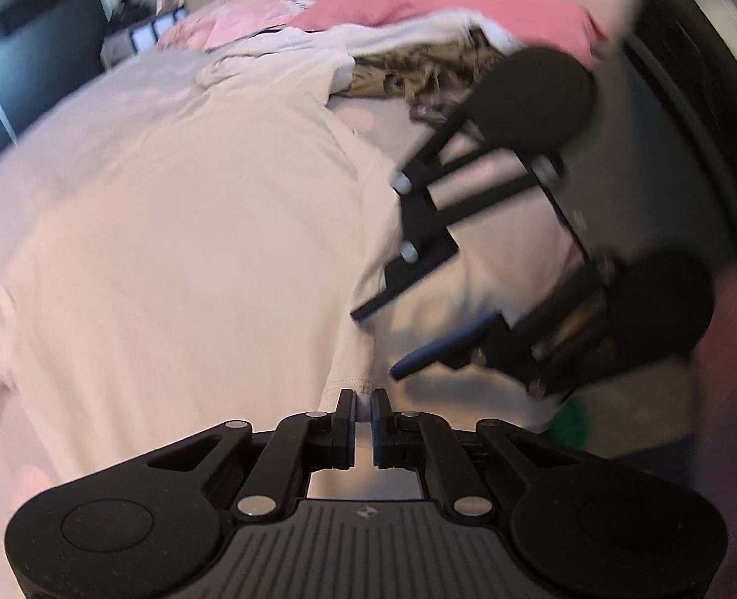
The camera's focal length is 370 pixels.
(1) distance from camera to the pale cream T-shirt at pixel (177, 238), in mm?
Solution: 305 mm
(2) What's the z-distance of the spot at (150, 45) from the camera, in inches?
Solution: 49.4 in
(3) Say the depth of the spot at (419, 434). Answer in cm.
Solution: 10.4 cm
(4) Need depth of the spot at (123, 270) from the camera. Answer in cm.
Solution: 28.9 cm
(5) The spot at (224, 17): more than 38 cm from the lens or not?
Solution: yep
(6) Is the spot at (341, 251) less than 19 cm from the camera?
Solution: nope
